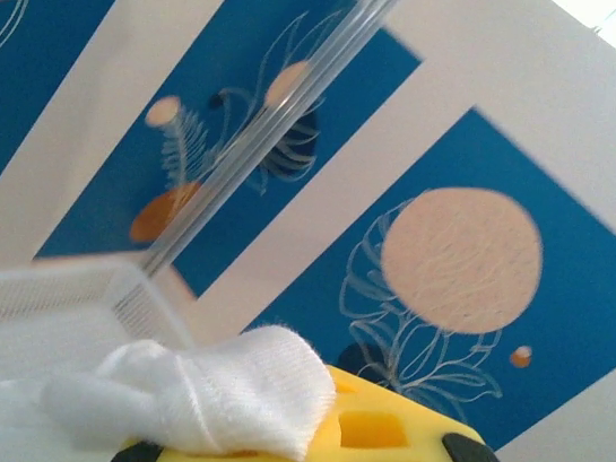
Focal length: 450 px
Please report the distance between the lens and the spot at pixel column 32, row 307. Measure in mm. 723 mm.
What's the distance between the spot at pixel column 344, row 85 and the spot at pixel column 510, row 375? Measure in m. 0.542 m.
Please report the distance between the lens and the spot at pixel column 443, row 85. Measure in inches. 28.0 in.
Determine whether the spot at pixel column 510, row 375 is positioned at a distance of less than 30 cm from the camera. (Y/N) N.
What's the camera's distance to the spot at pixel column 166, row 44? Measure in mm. 520 mm.
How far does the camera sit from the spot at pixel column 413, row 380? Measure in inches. 29.1 in.
